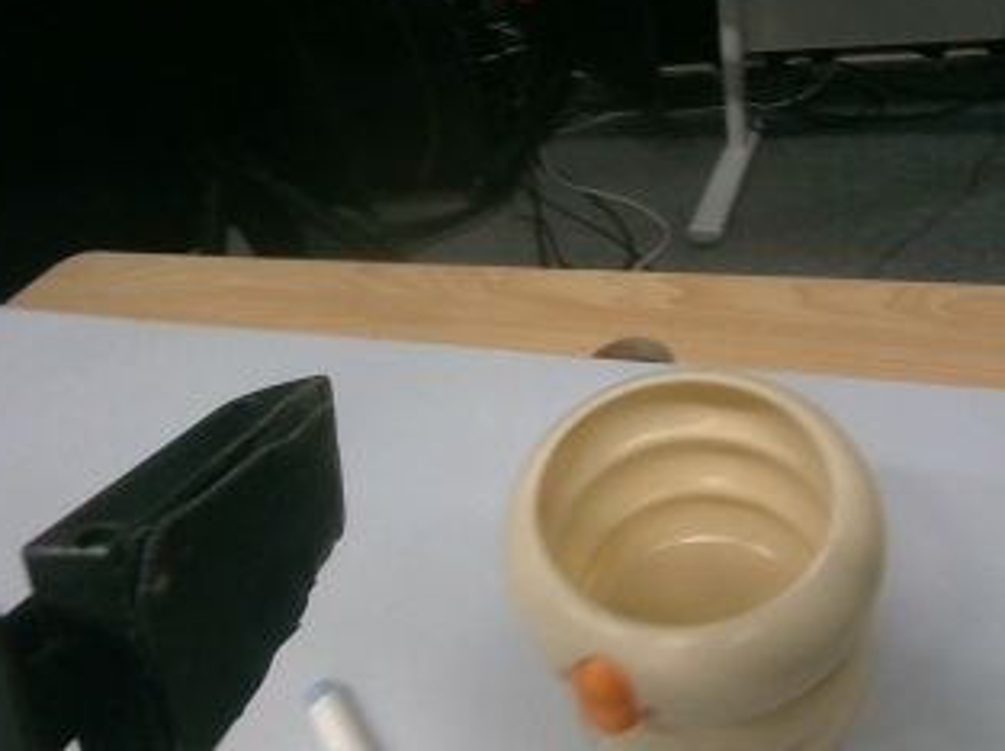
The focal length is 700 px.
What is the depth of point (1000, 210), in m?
1.378
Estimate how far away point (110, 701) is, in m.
0.055
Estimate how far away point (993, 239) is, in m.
1.325
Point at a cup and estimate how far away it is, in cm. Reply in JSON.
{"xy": [698, 521], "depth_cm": 22.1}
